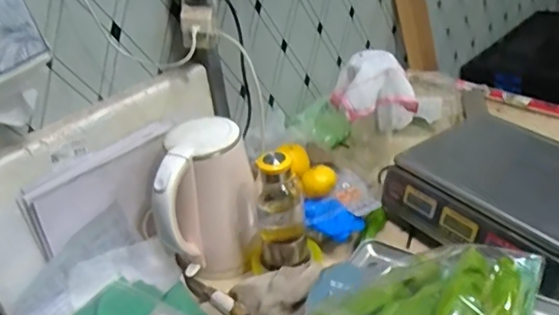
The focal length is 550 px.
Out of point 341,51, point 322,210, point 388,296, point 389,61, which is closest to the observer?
point 388,296

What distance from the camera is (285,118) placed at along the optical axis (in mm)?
1158

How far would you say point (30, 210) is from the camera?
810 mm

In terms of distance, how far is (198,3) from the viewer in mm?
827

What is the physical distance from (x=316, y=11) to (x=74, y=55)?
21.53 inches

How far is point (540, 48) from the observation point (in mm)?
1902

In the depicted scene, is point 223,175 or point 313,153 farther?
point 313,153

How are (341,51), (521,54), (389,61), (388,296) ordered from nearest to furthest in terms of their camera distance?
(388,296), (389,61), (341,51), (521,54)

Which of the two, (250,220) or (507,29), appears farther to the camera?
(507,29)

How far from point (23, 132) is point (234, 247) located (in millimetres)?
368

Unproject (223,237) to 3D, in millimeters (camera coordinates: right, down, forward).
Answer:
(-90, 128, 877)

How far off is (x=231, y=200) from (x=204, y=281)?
152mm

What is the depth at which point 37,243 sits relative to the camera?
82.6 cm

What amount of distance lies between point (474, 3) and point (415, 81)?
60.1cm

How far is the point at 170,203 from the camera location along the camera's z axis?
77.4cm

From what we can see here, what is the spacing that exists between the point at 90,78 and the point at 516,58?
1497 mm

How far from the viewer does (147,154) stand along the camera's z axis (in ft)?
2.942

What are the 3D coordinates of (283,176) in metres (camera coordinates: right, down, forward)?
(0.006, 0.026, 0.763)

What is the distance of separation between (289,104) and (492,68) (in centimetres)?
91.0

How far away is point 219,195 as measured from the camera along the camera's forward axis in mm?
839

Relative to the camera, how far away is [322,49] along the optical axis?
47.61 inches

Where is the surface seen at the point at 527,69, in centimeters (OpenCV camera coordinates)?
(79.3, -28.2, 176.7)
